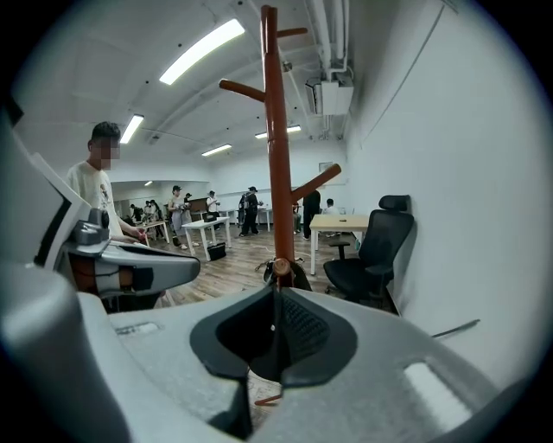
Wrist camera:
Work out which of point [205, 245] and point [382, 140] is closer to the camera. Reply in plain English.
That would be point [382, 140].
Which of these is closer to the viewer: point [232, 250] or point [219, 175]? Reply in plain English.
Should be point [232, 250].
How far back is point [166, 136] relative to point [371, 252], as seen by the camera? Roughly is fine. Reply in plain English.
Around 1.9 m, I think.
